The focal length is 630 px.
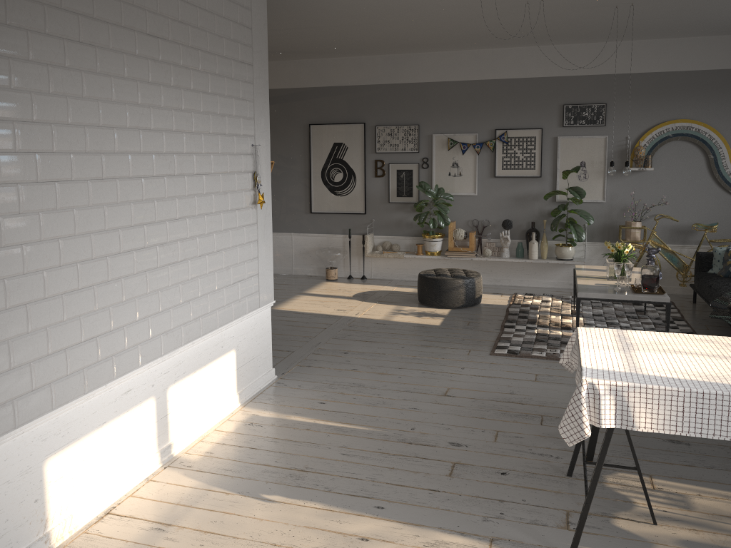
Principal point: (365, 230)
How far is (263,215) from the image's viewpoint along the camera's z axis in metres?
4.50

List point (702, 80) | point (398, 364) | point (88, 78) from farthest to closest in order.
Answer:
point (702, 80) > point (398, 364) > point (88, 78)

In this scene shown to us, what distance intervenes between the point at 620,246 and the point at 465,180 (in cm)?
273

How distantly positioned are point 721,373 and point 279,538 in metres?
1.96

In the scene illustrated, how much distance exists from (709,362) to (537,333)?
3222mm

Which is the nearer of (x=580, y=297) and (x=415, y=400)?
(x=415, y=400)

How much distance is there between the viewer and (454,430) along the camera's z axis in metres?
3.83

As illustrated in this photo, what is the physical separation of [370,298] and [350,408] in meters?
3.29

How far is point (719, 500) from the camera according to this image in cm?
303

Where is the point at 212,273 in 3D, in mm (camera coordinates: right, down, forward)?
(-935, 262, 3859)

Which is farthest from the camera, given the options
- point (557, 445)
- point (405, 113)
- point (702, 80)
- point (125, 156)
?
point (405, 113)

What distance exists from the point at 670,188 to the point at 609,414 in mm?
5843

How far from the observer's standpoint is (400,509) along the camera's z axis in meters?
2.97

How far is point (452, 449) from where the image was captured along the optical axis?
141 inches

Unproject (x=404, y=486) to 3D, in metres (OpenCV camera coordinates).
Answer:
(0.20, 1.29, 3.18)

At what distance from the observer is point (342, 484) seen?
3.20 m

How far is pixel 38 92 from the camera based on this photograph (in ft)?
8.38

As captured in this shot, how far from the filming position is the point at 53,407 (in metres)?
2.67

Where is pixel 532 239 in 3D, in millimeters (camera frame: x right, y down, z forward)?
(2069, 106, 7840)

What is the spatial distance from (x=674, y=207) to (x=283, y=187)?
506 centimetres

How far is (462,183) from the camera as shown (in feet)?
26.9

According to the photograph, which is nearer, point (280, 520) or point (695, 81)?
point (280, 520)
